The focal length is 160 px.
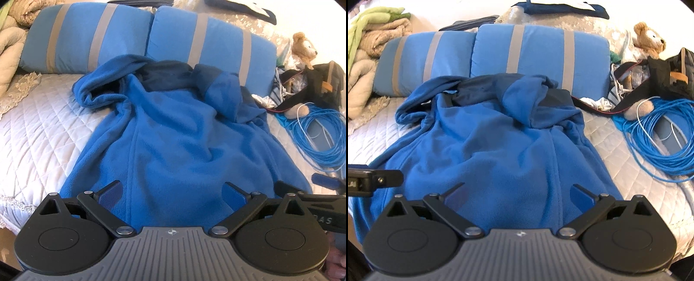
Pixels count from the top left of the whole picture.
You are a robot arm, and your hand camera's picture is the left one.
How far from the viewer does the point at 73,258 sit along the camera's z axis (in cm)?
3.9

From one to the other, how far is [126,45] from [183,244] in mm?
633

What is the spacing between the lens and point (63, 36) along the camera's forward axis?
38.9cm

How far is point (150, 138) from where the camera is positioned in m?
0.249

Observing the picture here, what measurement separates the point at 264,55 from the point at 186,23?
30.7 centimetres

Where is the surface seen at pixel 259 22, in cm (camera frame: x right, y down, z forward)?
(49.0, -72.2, 61.7)

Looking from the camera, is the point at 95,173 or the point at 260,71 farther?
the point at 260,71

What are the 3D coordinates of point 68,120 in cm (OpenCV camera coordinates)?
(-20.0, -5.3, 26.0)

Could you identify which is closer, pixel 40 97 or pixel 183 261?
pixel 183 261

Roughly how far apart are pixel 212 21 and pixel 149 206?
0.624m

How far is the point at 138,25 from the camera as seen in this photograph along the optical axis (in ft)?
1.531

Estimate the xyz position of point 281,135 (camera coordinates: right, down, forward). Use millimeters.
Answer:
(365, -42, 458)

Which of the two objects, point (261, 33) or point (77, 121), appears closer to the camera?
point (77, 121)

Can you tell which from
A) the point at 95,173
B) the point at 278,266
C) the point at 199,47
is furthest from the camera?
the point at 199,47

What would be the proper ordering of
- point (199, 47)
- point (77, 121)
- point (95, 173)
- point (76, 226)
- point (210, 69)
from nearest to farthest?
point (76, 226)
point (95, 173)
point (77, 121)
point (210, 69)
point (199, 47)

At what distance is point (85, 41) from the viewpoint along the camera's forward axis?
0.437m

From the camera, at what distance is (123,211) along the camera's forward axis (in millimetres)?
156

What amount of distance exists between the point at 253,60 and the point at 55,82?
697mm

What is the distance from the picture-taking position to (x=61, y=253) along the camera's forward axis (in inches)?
1.55

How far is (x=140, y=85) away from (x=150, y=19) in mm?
378

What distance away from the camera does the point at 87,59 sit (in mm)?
476

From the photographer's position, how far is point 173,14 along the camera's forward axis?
44.0 cm

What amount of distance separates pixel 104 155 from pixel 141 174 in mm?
59
